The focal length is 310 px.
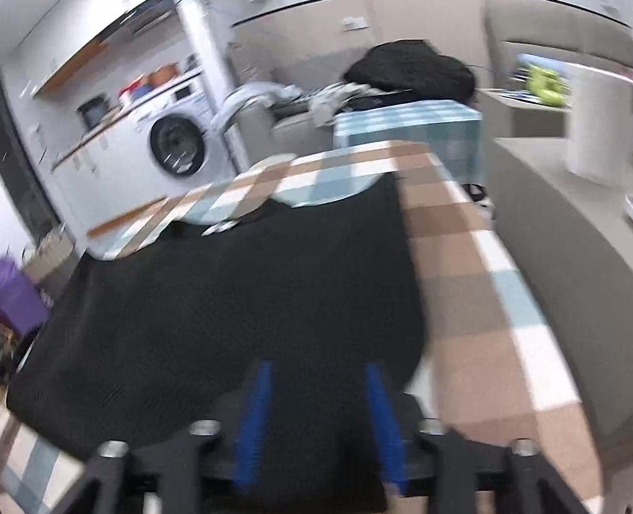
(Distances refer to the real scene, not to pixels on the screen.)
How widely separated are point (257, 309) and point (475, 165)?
48.92 inches

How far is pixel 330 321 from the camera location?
0.236 metres

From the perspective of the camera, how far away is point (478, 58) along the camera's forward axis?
2190 millimetres

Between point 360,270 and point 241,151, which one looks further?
point 241,151

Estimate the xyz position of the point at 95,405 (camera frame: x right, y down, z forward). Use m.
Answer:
(-0.225, 0.141, 0.228)

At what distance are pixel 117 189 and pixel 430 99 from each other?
2.794m

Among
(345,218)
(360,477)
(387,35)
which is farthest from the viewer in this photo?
(387,35)

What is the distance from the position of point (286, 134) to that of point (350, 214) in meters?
1.813

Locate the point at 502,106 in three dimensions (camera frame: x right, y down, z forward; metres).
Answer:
(0.506, -0.431, 0.675)

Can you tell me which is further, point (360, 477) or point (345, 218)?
point (345, 218)

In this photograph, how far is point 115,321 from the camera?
33.7 centimetres

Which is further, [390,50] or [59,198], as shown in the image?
[59,198]

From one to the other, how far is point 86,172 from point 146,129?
949mm

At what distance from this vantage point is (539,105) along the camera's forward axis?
0.598m

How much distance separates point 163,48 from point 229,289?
325.6cm

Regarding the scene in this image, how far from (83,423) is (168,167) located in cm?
249.7

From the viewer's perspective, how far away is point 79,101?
2.477 meters

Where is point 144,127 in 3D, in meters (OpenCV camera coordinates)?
(-1.417, -1.123, 2.160)

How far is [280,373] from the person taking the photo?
0.206 m

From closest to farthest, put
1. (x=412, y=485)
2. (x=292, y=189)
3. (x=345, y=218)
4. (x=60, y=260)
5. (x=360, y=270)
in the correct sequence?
1. (x=412, y=485)
2. (x=360, y=270)
3. (x=345, y=218)
4. (x=292, y=189)
5. (x=60, y=260)

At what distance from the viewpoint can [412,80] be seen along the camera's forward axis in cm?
165.9

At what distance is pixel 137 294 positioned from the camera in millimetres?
377

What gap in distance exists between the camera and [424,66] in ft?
5.311
